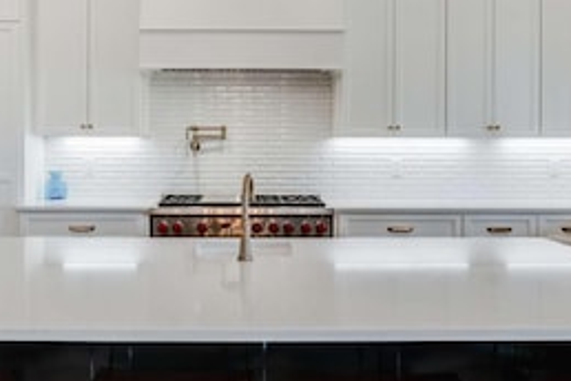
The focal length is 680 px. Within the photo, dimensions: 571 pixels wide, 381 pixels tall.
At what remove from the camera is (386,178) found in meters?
4.72

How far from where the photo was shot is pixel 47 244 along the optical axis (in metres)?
2.59

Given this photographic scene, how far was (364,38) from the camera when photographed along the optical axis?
4.33 meters

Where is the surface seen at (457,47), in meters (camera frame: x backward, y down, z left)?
(-4.37, -0.93, -1.10)

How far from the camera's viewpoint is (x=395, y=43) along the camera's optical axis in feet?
14.3

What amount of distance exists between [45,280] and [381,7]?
10.1ft

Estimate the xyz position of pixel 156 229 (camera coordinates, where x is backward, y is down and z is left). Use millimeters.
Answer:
(-4075, 222, 777)

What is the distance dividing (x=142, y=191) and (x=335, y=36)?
5.45 feet

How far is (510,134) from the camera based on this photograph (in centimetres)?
446

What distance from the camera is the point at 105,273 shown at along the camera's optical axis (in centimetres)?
202

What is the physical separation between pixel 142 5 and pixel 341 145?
162cm

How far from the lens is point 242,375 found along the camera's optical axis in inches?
70.0

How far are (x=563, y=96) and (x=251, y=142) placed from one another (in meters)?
2.06

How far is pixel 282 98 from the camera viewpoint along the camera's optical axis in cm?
465

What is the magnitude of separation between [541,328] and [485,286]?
0.38 m

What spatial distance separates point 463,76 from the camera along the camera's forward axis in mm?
4403

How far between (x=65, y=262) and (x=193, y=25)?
2.30m

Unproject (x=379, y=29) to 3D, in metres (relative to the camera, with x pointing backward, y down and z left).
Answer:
(-4.34, -1.04, -0.60)
